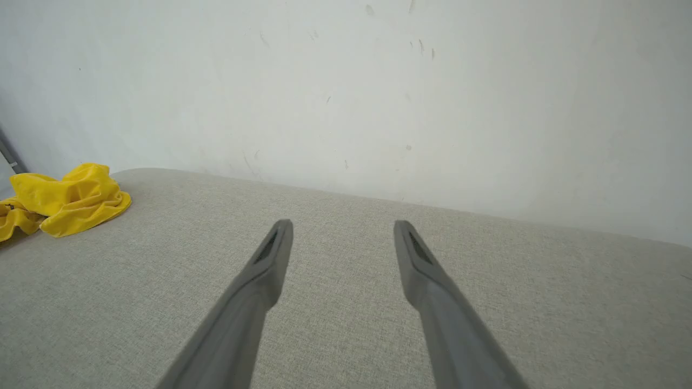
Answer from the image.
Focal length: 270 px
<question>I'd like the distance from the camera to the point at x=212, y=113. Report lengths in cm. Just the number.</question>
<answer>59.2</answer>
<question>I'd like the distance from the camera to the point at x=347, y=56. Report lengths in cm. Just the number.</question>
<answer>42.2</answer>
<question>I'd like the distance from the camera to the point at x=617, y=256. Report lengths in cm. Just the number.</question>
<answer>27.5</answer>
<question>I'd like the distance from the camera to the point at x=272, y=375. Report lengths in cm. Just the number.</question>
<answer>18.2</answer>
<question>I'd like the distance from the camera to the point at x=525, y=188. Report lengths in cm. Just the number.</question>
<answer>41.9</answer>
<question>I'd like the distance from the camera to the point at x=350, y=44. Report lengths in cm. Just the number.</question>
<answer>41.0</answer>
